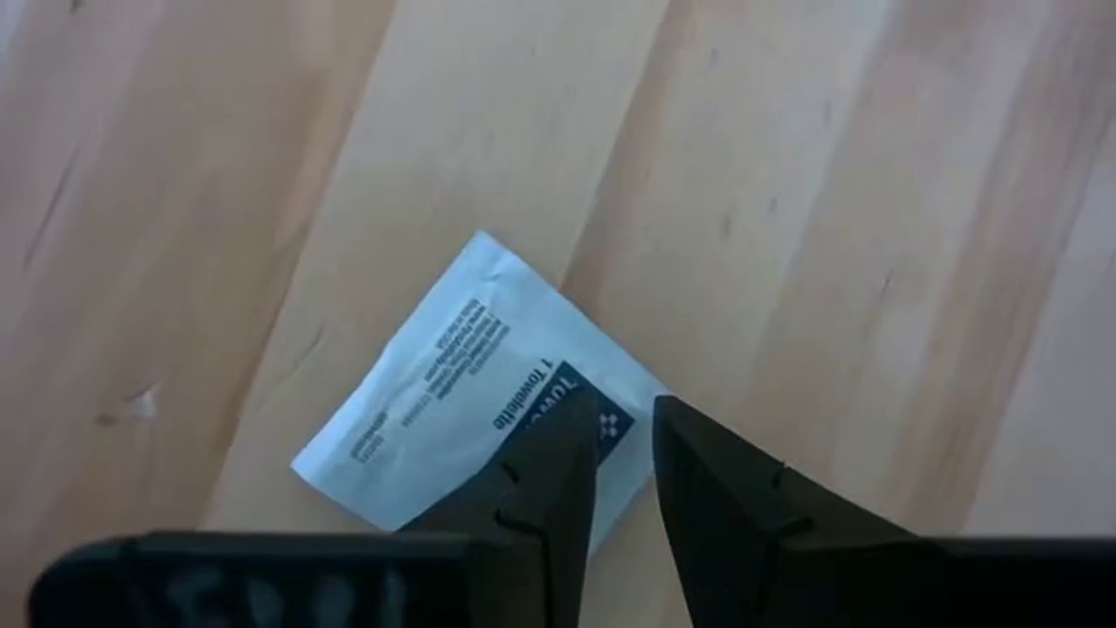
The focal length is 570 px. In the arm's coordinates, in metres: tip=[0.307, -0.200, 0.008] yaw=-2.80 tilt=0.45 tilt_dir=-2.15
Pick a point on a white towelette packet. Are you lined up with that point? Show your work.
White towelette packet: pixel (457, 400)
Spot straight below the gripper: (615, 417)
Error right in the image ≈ -0.030 m
Error up in the image ≈ 0.005 m
Image right, in the arm's axes = (cos(yaw), sin(yaw)) = (cos(-2.80), sin(-2.80)) = (-0.942, -0.335)
Image up, in the arm's axes = (-sin(yaw), cos(yaw)) = (0.335, -0.942)
Move = error right × image right + error up × image up = -0.030 × (-0.942, -0.335) + 0.005 × (0.335, -0.942) = (0.030, 0.005) m
Target = tip + move = (0.307, -0.200) + (0.030, 0.005) = (0.337, -0.195) m
Length of the move = √(0.030² + 0.005²) = 0.030 m
Lined up (within 0.02 m)? 0.030 ≥ 0.02, so no
